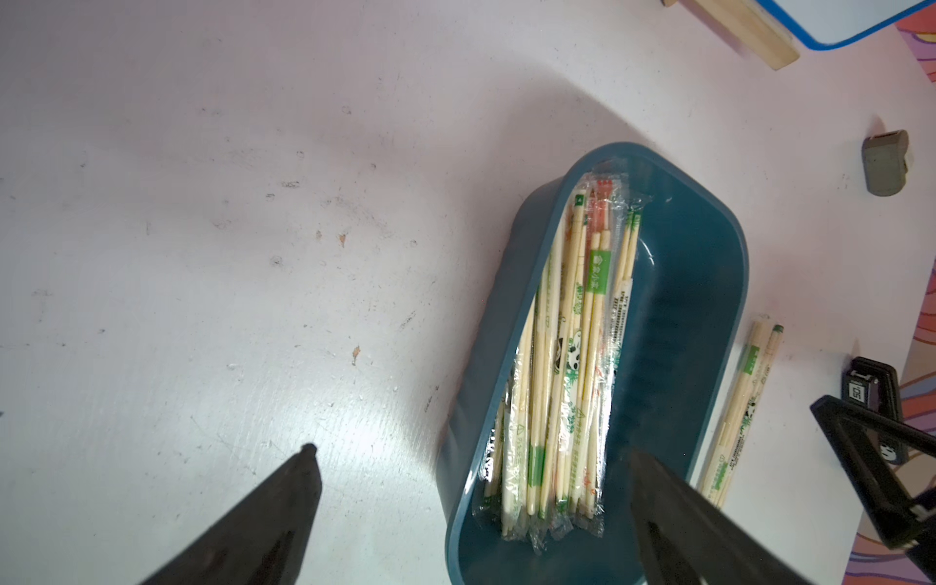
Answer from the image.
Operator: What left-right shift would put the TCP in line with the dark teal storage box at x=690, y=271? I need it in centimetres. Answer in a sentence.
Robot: The left/right gap between the gripper fingers and the dark teal storage box at x=690, y=271 measures 16.8 cm to the right.
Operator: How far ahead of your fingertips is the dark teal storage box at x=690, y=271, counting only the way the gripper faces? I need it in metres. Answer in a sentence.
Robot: Projected onto the approach axis, the distance from the fingertips to the dark teal storage box at x=690, y=271 comes to 0.163 m.
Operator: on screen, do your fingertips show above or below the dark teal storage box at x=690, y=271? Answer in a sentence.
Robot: In the image, the fingertips are below the dark teal storage box at x=690, y=271.
